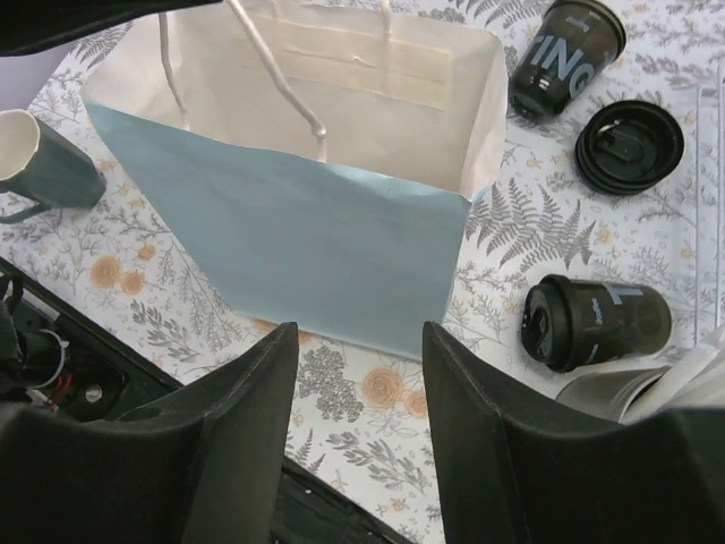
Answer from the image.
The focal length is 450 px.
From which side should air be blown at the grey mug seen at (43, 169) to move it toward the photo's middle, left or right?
left

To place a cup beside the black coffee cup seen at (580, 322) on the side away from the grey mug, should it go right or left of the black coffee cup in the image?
right

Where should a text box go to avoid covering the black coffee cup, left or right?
left

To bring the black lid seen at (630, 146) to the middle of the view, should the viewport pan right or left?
right

